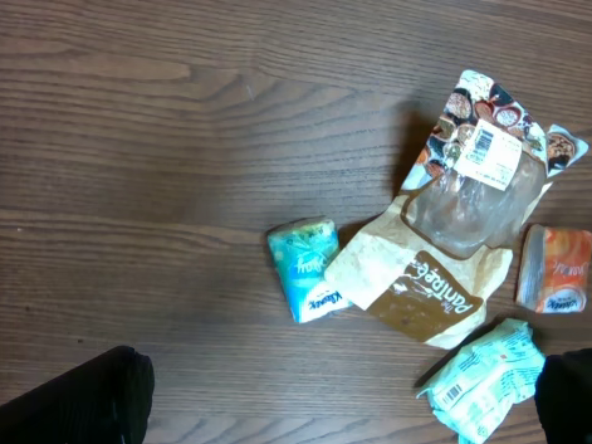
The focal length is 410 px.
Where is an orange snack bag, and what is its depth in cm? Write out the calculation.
Pixel: (556, 259)
Edges: (549, 312), (560, 229)
Apparent span = √((560 − 549)² + (312 − 229)²) = 84 px
True span ≈ 7.4 cm
Distance = focal length × true span ÷ apparent span = 410 × 7.4 ÷ 84 = 36.1 cm
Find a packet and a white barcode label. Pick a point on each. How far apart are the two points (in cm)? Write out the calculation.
Packet: at (483, 382), depth ≈ 35.9 cm
White barcode label: at (485, 164), depth ≈ 29.7 cm
Difference across the image ≈ 18.4 cm
Depth difference = 35.9 − 29.7 = 6.2 cm
Straight-line distance = √(difference across the image² + depth difference²) = √(18.4² + 6.2²) = 19.4 cm
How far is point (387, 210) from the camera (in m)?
0.35
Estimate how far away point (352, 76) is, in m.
0.34
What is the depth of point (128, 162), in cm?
31.2
